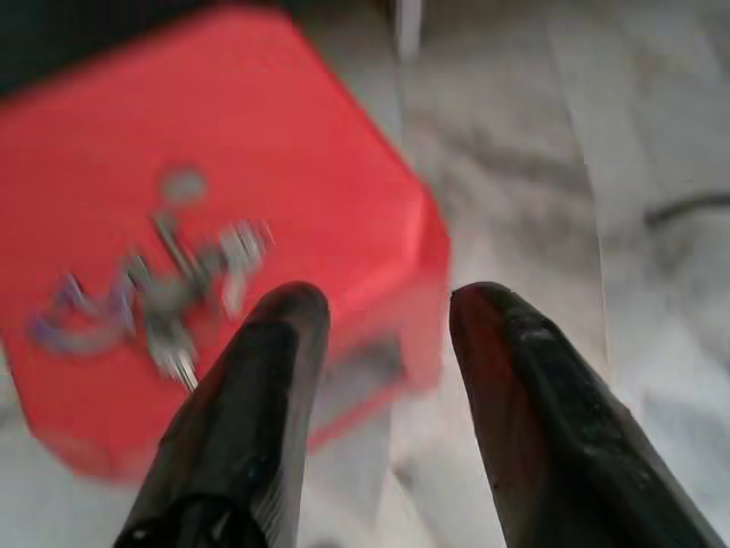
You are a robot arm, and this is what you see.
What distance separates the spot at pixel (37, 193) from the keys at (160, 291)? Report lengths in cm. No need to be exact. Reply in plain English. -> Measured point to point, the spot at pixel (37, 193) and the keys at (160, 291) are 11 centimetres apart.
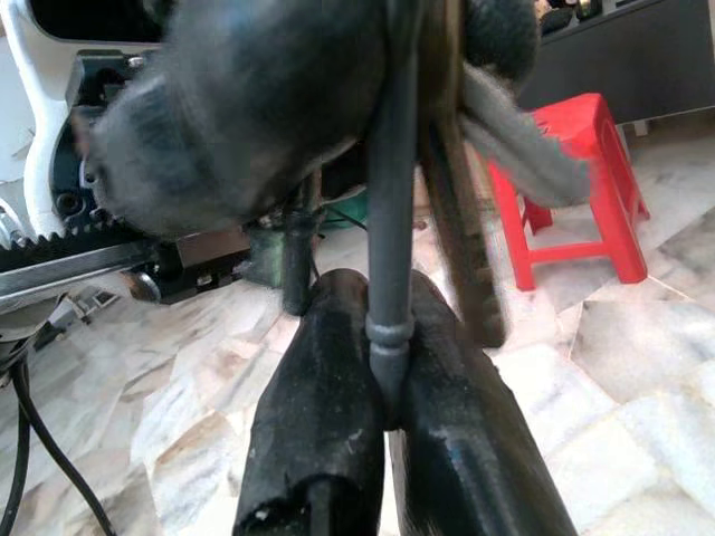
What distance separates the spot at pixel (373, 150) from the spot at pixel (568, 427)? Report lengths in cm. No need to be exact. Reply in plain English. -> Measured point to point, the spot at pixel (373, 150) and the spot at pixel (568, 427) are 106 centimetres apart.
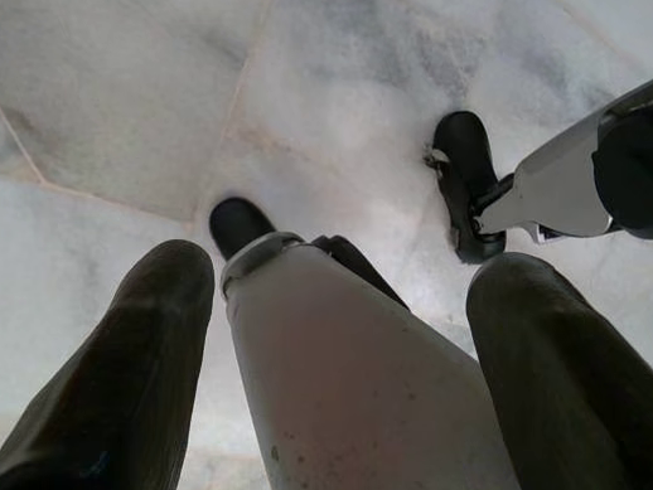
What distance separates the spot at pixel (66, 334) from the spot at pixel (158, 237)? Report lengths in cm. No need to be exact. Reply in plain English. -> Measured point to point, the spot at pixel (66, 334) and the spot at pixel (158, 237) are 16 centimetres apart.
